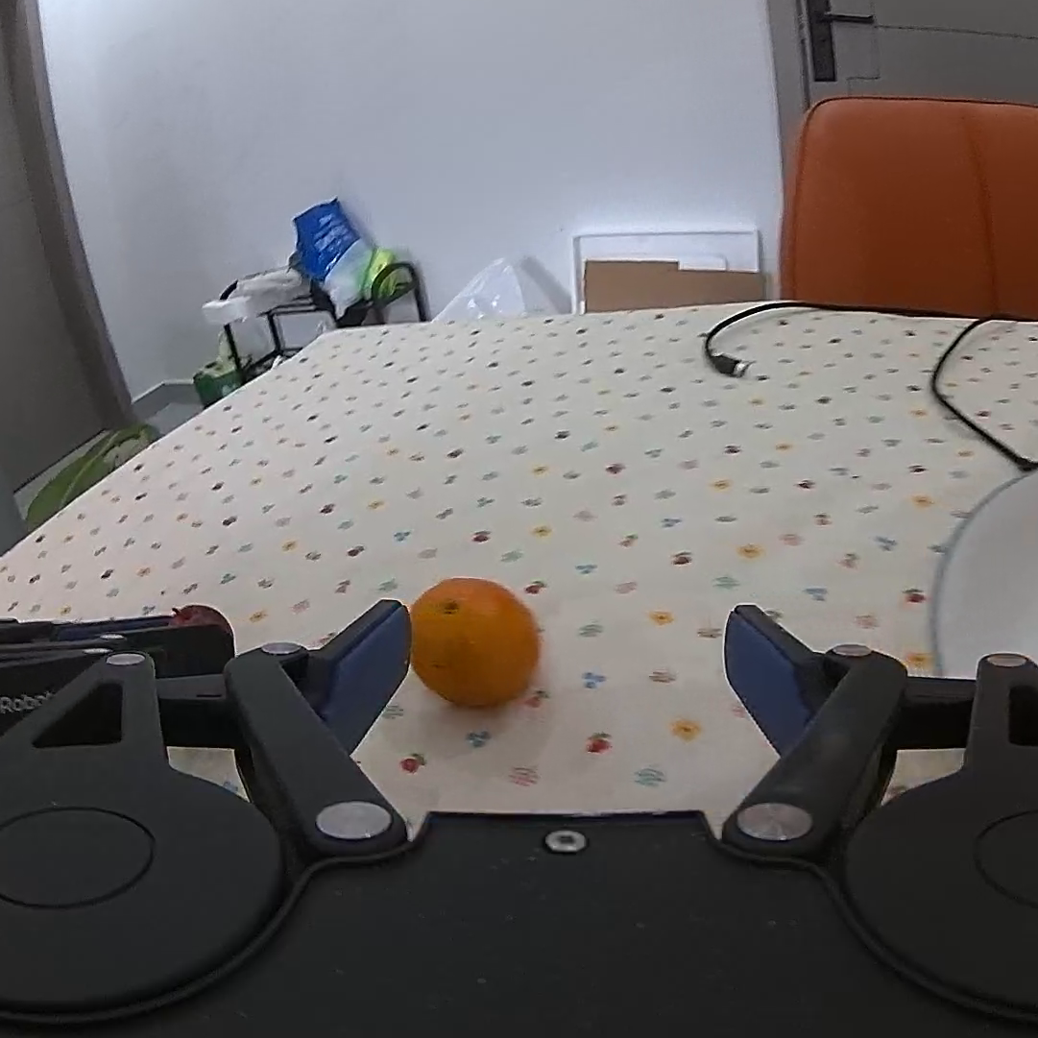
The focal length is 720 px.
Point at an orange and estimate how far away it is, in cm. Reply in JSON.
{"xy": [473, 634], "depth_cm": 21.0}
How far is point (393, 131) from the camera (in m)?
1.82
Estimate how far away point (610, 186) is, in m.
1.72
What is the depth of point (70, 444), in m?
2.34
